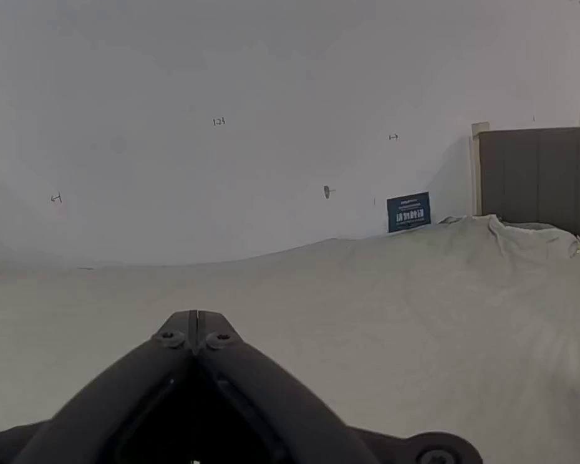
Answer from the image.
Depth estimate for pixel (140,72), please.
about 104 centimeters
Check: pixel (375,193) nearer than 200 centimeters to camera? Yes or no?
yes
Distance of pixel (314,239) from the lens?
about 126 centimeters
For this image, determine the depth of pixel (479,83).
about 124 centimeters
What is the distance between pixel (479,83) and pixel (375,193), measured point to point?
about 64 centimeters
